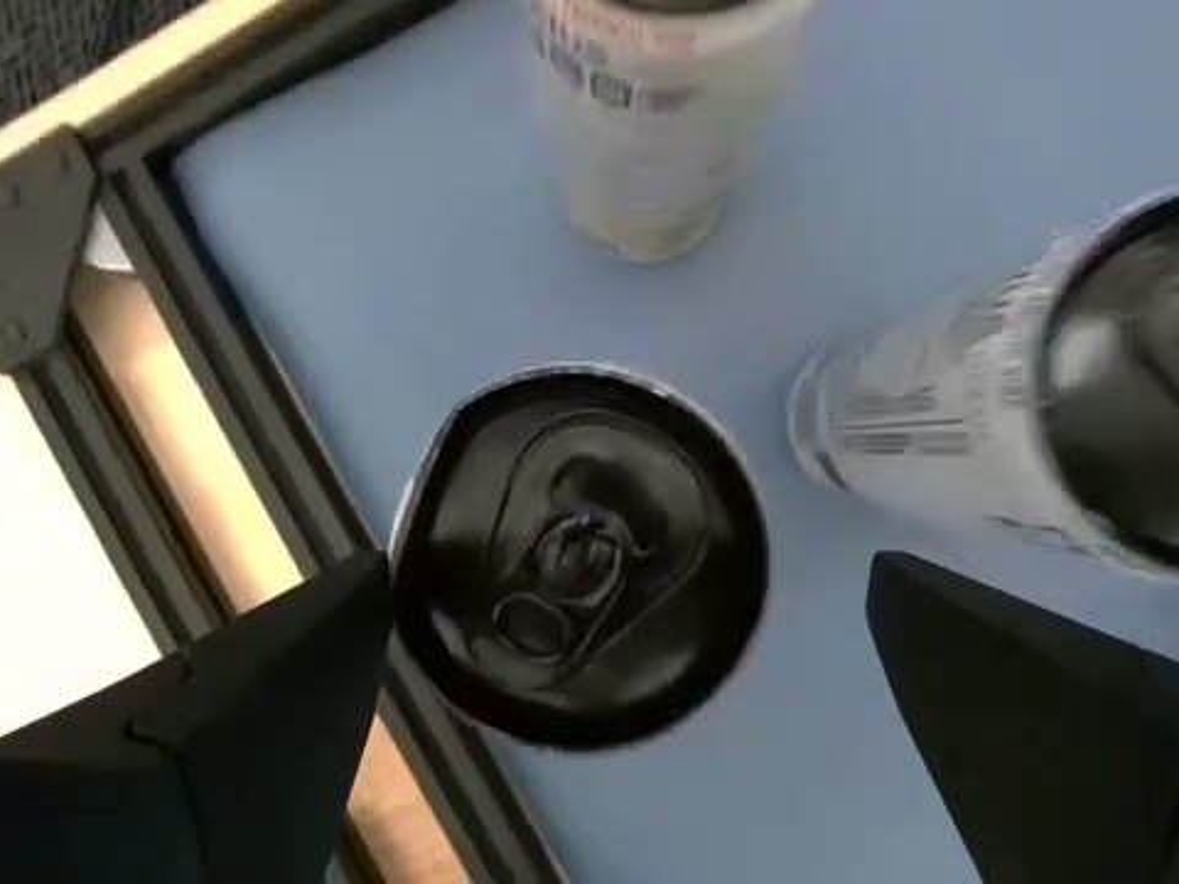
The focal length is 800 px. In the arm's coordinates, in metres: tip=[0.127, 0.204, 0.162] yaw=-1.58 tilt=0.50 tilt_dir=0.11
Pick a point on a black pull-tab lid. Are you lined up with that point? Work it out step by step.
Black pull-tab lid: at (580, 543)
Where the gripper would land: (630, 586)
Gap right in the picture ≈ -0.006 m
Gap up in the picture ≈ 0.006 m
Picture right, in the arm's axes = (cos(yaw), sin(yaw)) = (cos(-1.58), sin(-1.58)) = (-0.009, -1.000)
Picture up, in the arm's axes = (-sin(yaw), cos(yaw)) = (1.000, -0.009)
Move = gap right * picture right + gap up * picture up = -0.006 * (-0.009, -1.000) + 0.006 * (1.000, -0.009) = (0.006, 0.006) m
New position = tip + move = (0.127, 0.204) + (0.006, 0.006) = (0.133, 0.210) m
Distance to move = sqrt(0.006^2 + 0.006^2) = 0.008 m
Lined up (within 0.02 m)? 0.008 < 0.02, so yes
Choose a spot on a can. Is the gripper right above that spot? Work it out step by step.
Can: at (1094, 406)
Where the gripper would land: (630, 586)
Gap right in the picture ≈ 0.063 m
Gap up in the picture ≈ 0.025 m
Picture right, in the arm's axes = (cos(yaw), sin(yaw)) = (cos(-1.58), sin(-1.58)) = (-0.009, -1.000)
Picture up, in the arm's axes = (-sin(yaw), cos(yaw)) = (1.000, -0.009)
Move = gap right * picture right + gap up * picture up = 0.063 * (-0.009, -1.000) + 0.025 * (1.000, -0.009) = (0.024, -0.063) m
New position = tip + move = (0.127, 0.204) + (0.024, -0.063) = (0.151, 0.141) m
Distance to move = sqrt(0.024^2 + (-0.063)^2) = 0.067 m
Lined up (within 0.02 m)? 0.067 >= 0.02, so no
